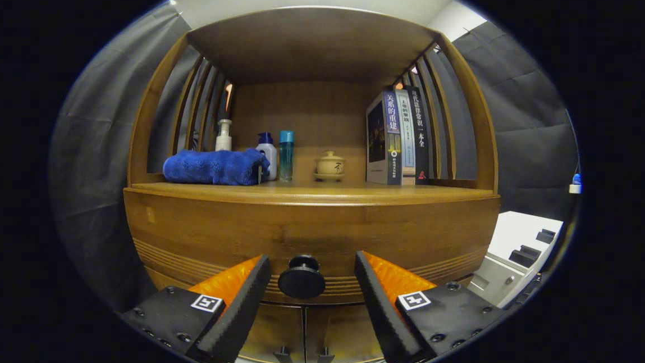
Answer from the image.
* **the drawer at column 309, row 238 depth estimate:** 6.7 inches.
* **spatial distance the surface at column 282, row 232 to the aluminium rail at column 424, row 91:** Not visible.
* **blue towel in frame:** Yes.
